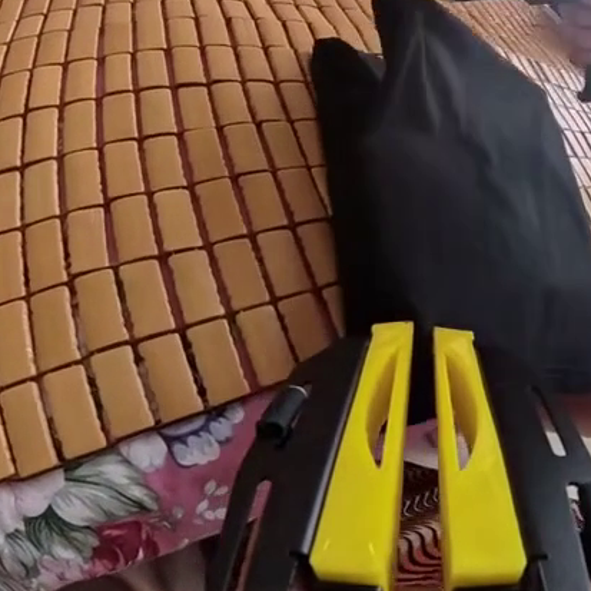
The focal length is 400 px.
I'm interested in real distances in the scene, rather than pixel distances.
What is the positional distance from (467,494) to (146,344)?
0.189 metres

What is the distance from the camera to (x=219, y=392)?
0.216m

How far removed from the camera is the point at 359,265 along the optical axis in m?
0.228

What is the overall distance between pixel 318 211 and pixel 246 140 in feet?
0.242

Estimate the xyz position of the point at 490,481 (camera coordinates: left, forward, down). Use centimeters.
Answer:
(-3.5, 6.5, 3.6)

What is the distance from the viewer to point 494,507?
60mm

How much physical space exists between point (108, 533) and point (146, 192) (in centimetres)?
19.6

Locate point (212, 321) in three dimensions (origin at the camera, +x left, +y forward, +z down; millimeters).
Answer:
(47, 231, 14)

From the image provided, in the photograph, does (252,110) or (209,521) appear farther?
(252,110)

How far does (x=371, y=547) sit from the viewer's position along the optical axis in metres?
0.060

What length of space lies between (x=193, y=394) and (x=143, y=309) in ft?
0.176

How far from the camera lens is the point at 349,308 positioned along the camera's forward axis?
239mm

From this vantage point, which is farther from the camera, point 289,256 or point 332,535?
point 289,256

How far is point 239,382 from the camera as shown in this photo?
22.0cm

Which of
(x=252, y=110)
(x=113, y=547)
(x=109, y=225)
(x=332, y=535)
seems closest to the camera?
(x=332, y=535)

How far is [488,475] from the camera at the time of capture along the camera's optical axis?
0.066m

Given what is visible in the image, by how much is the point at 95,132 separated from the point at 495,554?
0.309m

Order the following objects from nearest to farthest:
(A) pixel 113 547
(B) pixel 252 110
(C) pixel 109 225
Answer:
(A) pixel 113 547 < (C) pixel 109 225 < (B) pixel 252 110

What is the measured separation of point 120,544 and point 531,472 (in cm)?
22.7

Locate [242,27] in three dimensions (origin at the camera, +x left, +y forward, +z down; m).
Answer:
(0.064, 0.329, -0.237)

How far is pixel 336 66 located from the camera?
0.975 ft

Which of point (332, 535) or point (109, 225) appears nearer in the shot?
point (332, 535)

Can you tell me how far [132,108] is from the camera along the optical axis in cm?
27.0
